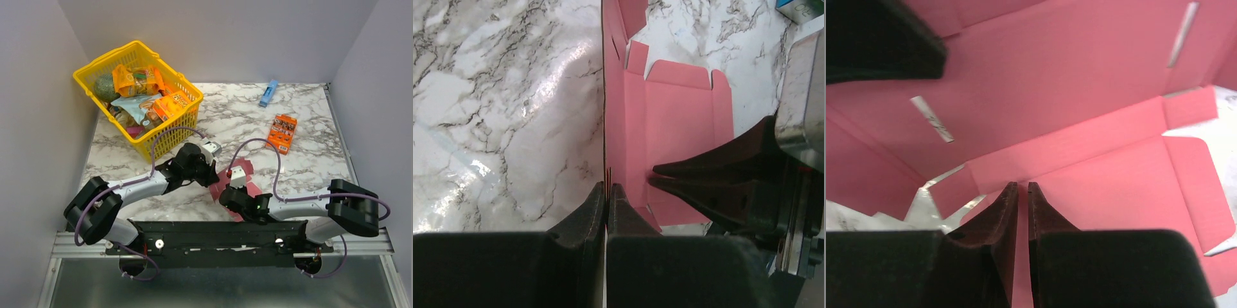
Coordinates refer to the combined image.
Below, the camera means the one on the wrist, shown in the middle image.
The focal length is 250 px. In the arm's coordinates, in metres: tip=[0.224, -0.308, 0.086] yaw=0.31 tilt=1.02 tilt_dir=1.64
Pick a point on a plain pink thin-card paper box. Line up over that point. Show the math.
Plain pink thin-card paper box: at (683, 128)
Spot straight below the gripper: (583, 186)
Offset right in the image ≈ 0.099 m
Offset up in the image ≈ 0.057 m
Image right, in the arm's axes = (cos(yaw), sin(yaw)) = (cos(0.31), sin(0.31)) = (0.952, 0.305)
Image up, in the arm's axes = (-sin(yaw), cos(yaw)) = (-0.305, 0.952)
Move = offset right × image right + offset up × image up = 0.099 × (0.952, 0.305) + 0.057 × (-0.305, 0.952) = (0.077, 0.084) m
Target = tip + move = (0.224, -0.308) + (0.077, 0.084) = (0.301, -0.224) m
Length of the move = √(0.077² + 0.084²) = 0.114 m
Lined up to begin with (within 0.02 m)? 0.114 ≥ 0.02, so no
